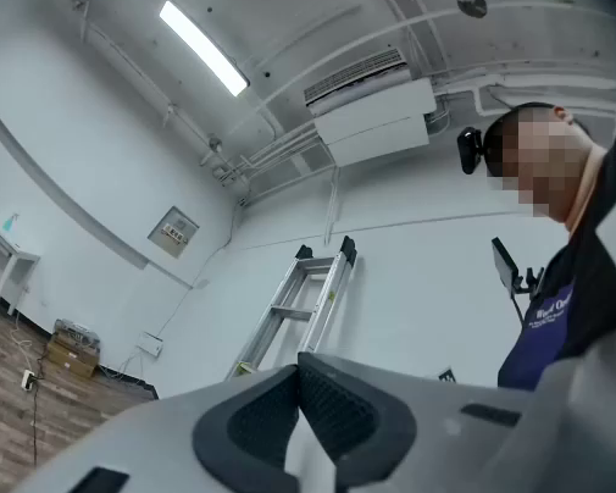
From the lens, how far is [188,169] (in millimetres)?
2224

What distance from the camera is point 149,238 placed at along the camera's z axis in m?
1.760

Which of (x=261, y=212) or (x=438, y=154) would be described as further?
(x=261, y=212)

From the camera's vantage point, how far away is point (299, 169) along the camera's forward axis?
7.508ft

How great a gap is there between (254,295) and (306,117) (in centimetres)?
193.7

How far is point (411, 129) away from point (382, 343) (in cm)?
157.2

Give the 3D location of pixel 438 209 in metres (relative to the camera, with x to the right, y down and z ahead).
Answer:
(0.892, -0.266, 1.128)

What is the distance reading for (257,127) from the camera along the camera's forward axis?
2.017 meters

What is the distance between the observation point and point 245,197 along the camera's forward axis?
2822mm

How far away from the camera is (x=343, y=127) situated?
1.445 metres

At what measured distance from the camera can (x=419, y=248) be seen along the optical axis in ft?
3.393

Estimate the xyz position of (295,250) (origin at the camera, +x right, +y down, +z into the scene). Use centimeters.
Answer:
(-10.6, 3.7, 160.6)

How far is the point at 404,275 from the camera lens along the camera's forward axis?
980 mm

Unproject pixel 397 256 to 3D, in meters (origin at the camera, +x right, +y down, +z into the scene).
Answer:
(0.547, 0.058, 1.078)

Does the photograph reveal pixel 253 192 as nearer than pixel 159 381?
No

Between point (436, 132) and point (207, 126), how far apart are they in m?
2.615

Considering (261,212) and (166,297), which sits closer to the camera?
(166,297)

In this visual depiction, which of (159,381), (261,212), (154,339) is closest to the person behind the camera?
(159,381)

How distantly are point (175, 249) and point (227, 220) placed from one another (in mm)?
919

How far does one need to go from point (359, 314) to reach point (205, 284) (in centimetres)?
197.2

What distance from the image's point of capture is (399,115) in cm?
123.0

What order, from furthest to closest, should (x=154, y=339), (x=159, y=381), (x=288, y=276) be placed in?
1. (x=154, y=339)
2. (x=159, y=381)
3. (x=288, y=276)

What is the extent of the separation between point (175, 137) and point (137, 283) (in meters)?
2.049
